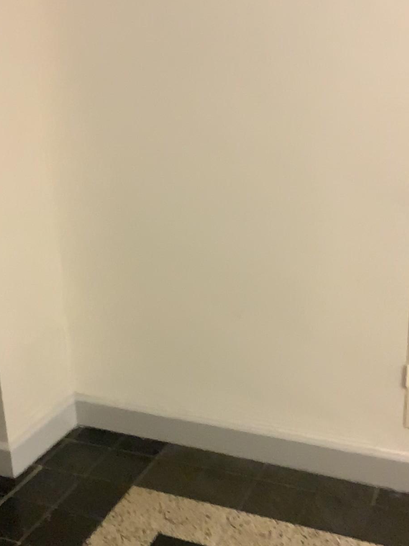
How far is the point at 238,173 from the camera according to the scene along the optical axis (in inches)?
96.8

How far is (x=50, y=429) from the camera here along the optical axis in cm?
282

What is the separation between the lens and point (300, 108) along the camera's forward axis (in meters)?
2.32

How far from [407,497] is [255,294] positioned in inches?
33.9

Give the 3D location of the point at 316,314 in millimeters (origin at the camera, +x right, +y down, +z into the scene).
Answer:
(383, 143, 2479)

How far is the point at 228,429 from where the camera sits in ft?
9.03

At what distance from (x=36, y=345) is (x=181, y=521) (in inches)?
33.2

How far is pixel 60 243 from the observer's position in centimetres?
278

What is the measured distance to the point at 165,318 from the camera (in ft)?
9.00

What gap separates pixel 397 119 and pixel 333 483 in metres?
1.27

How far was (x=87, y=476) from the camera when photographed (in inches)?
105

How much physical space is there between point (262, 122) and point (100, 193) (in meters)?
0.69

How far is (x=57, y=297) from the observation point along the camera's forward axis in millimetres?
2777

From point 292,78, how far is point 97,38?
2.40ft

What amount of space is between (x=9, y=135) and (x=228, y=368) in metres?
1.15

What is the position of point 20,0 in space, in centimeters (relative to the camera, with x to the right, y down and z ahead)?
(-64, -94, 249)

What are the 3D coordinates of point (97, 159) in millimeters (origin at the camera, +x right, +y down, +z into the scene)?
(-398, -421, 2677)

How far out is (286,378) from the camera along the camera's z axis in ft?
8.52
